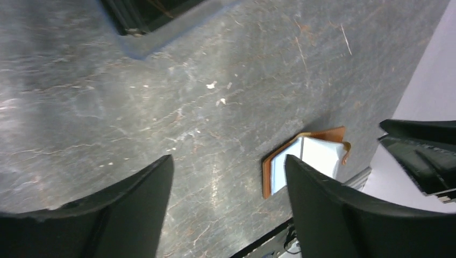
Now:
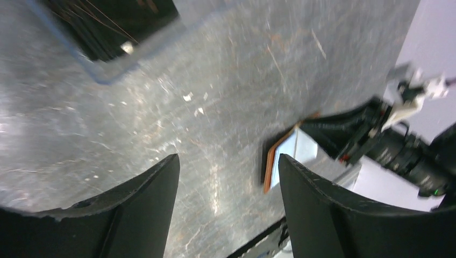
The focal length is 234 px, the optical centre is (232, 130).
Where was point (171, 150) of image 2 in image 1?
[189, 141]
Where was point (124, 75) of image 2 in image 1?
[149, 56]
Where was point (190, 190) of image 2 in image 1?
[204, 184]
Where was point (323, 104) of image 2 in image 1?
[343, 103]
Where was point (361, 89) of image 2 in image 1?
[381, 91]
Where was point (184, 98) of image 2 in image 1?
[208, 85]
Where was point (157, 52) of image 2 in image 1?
[185, 33]
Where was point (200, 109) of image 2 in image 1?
[222, 99]
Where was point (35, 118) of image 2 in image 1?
[53, 95]
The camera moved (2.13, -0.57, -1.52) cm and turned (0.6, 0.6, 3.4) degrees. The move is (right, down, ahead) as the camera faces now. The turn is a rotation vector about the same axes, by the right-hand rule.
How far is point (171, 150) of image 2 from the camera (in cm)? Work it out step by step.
Same point in image 1: (189, 141)
Lens distortion: small
With the camera's turn undone = (189, 141) rotated by (-0.6, -0.6, -3.4) degrees = (187, 146)
Shift in x = 187 - 171 = 16 px
Pixels from centre = 187 - 232 = -45 px
Depth = (focal length × move right - pixels from centre × move ahead) / shift = (234 × 2.13 - (-45) × (-1.52)) / 16 = (498.42 - 68.4) / 16 = 430.02 / 16 = 26.9 cm
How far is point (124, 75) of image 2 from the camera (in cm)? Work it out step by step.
Same point in image 1: (149, 56)
Lens distortion: small
With the camera's turn undone = (149, 56) rotated by (-0.6, -0.6, -3.4) degrees = (142, 64)
Shift in x = 142 - 124 = 18 px
Pixels from centre = 142 - 232 = -90 px
Depth = (focal length × move right - pixels from centre × move ahead) / shift = (234 × 2.13 - (-90) × (-1.52)) / 18 = (498.42 - 136.8) / 18 = 361.62 / 18 = 20.1 cm
